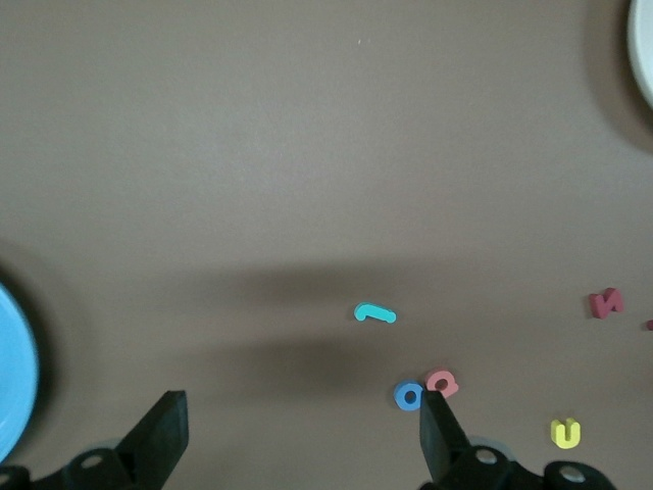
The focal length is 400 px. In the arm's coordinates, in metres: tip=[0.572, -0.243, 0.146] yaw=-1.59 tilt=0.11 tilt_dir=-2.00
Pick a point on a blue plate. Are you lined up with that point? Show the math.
Blue plate: at (18, 357)
Where the gripper would land: (296, 302)
Gap right in the image ≈ -0.202 m
Gap up in the image ≈ -0.027 m
Image right, in the arm's axes = (cos(yaw), sin(yaw)) = (cos(-1.59), sin(-1.59)) = (-0.019, -1.000)
Image up, in the arm's axes = (-sin(yaw), cos(yaw)) = (1.000, -0.019)
Move = gap right × image right + gap up × image up = -0.202 × (-0.019, -1.000) + (-0.027) × (1.000, -0.019) = (-0.023, 0.203) m
New position = tip + move = (0.572, -0.243) + (-0.023, 0.203) = (0.549, -0.040) m
Length of the move = √((-0.023)² + 0.203²) = 0.204 m
Lined up (within 0.02 m)? 0.204 ≥ 0.02, so no
